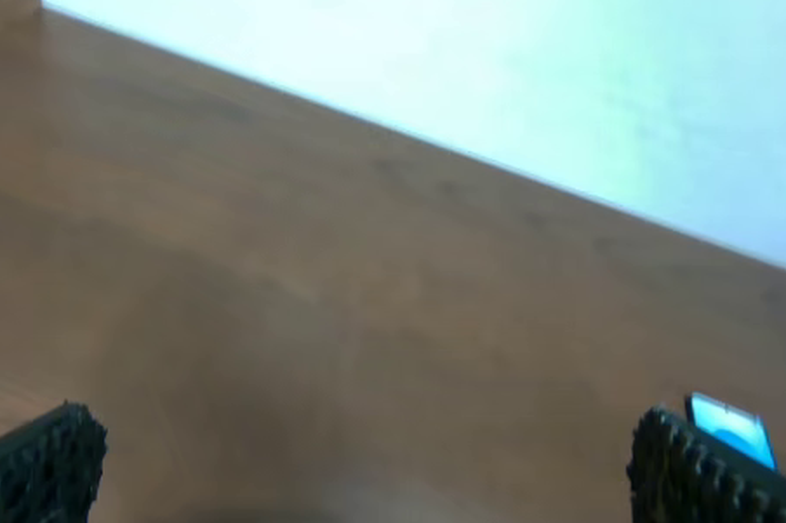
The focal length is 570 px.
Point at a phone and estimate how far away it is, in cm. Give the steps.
Location: (736, 426)
Opposite edges: (688, 399), (771, 447)
Apparent size = √((771 − 688)² + (447 − 399)²) = 96 px
Actual size ≈ 8.4 cm
Depth = focal length × actual size / apparent size = 570 × 8.4 / 96 = 49.9 cm
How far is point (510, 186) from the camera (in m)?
0.748
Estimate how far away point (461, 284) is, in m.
0.578
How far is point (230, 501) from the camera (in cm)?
36.0
